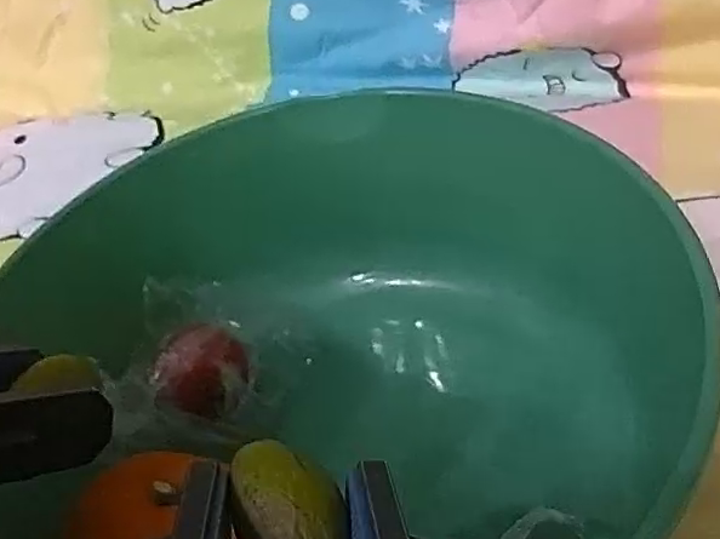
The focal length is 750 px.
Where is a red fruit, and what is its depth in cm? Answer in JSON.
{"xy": [200, 373], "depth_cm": 24.7}
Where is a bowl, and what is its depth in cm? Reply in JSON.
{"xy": [456, 286], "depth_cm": 26.2}
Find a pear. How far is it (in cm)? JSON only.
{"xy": [287, 510], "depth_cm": 11.3}
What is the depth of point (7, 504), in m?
0.18
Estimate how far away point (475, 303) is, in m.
0.26
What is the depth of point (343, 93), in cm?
25.2
